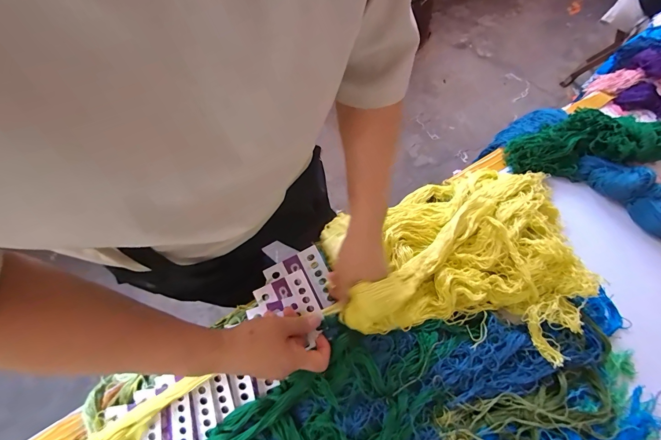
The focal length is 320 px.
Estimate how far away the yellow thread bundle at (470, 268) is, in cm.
51.2
